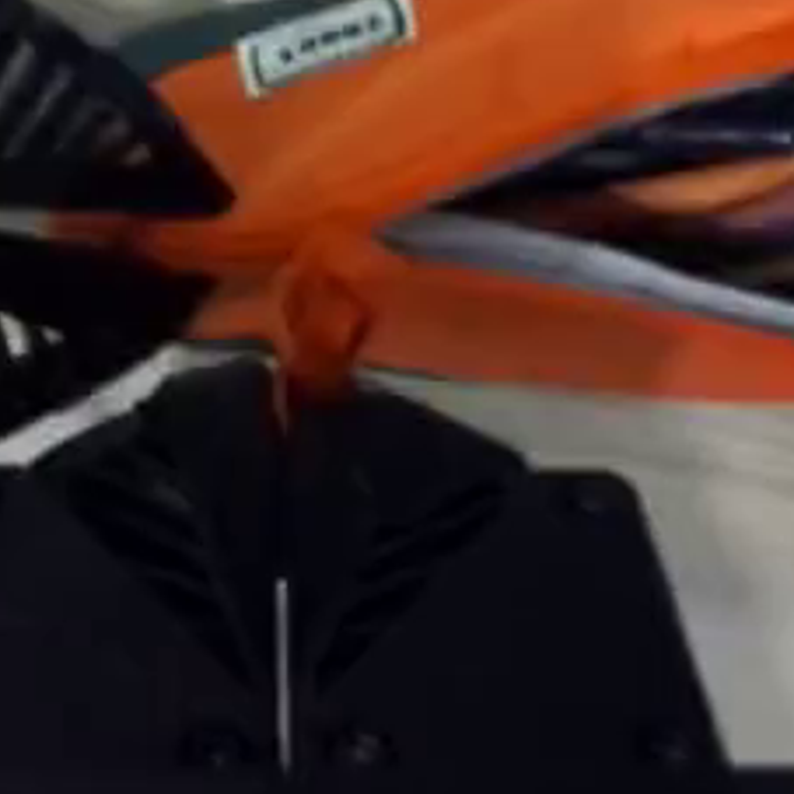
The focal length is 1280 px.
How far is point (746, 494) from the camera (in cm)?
33.3
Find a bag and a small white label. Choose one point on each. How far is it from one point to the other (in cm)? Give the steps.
Bag: pixel (365, 96), depth: about 23.3 cm
Small white label: pixel (365, 26), depth: about 24.5 cm
Gap in the image plane: about 1.5 cm
Depth gap = 24.5 - 23.3 = 1.2 cm
Straight-line distance = sqrt(gap in the image plane^2 + depth gap^2) = sqrt(1.5^2 + 1.2^2) = 1.9 cm
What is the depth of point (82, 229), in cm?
22.5
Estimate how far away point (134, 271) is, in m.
0.22
